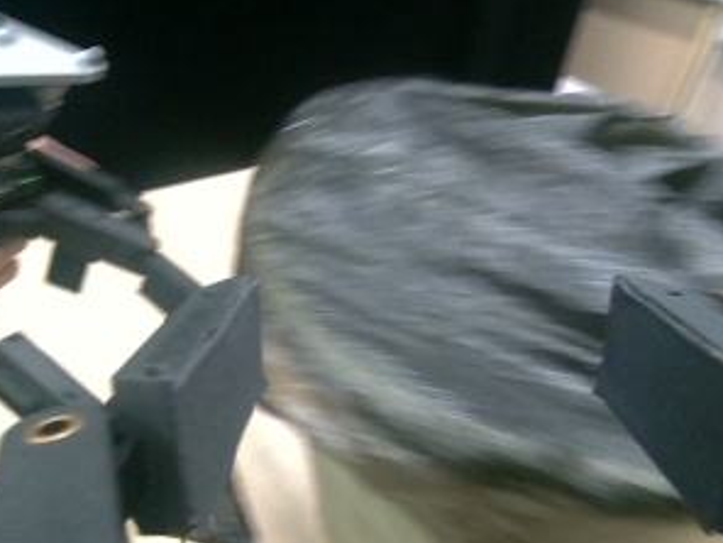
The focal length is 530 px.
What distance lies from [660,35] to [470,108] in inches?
64.74

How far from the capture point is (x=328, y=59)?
54.31 inches

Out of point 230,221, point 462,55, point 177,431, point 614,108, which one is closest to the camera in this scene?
point 177,431

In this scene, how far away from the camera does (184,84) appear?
4.048 feet

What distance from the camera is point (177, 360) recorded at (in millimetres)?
70

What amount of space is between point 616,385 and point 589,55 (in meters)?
1.93

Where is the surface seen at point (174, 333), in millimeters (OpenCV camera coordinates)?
(-27, 9, 78)

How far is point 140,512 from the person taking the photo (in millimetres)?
70

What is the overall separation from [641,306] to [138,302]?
1.300ft

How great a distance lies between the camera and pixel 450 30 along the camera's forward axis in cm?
150.0

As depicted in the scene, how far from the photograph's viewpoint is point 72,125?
3.834 feet

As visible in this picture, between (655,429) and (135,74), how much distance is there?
128.8 centimetres

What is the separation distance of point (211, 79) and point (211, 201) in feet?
2.79

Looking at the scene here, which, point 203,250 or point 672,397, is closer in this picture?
point 672,397

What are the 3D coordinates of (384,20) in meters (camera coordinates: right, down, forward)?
(0.062, -0.660, 1.390)

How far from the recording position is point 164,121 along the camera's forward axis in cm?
126.6

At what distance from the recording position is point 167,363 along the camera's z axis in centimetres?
7.0

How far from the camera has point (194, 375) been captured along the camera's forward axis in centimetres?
7.0

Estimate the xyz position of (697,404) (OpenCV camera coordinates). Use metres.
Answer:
(0.048, 0.019, 0.074)

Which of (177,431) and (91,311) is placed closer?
(177,431)

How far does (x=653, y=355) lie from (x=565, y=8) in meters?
1.54

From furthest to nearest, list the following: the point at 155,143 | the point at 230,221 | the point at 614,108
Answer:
the point at 155,143 > the point at 230,221 > the point at 614,108

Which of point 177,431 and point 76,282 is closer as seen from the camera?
point 177,431
